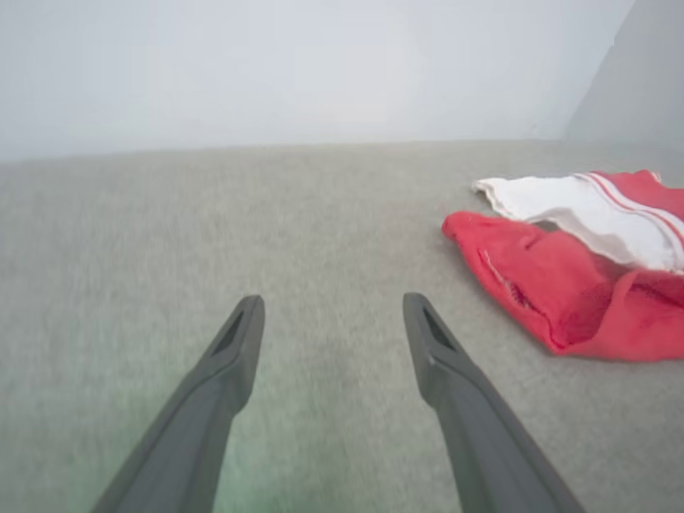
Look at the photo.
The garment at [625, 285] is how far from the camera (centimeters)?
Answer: 16.9 centimeters
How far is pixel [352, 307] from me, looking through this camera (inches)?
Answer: 6.9 inches
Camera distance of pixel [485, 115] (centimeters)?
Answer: 60.6 centimeters
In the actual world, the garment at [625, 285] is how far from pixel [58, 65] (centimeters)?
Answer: 51.5 centimeters
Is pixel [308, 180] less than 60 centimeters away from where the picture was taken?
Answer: yes
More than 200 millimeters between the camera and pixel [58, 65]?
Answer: yes
